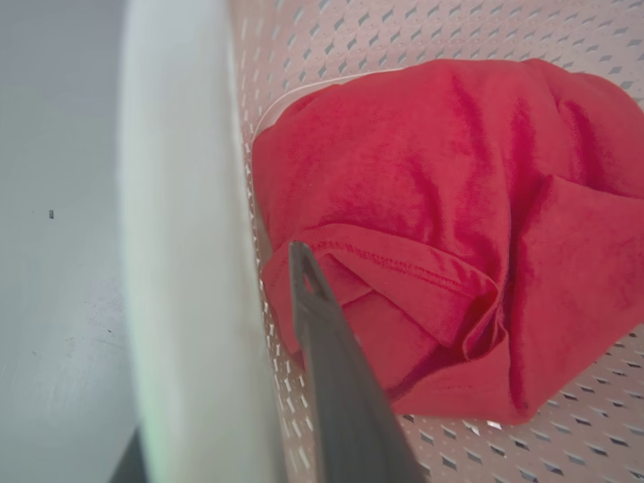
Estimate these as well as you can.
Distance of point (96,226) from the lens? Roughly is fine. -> 32 centimeters.
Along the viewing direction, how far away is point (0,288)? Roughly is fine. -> 30 centimeters.
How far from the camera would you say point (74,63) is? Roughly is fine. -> 33 centimeters.
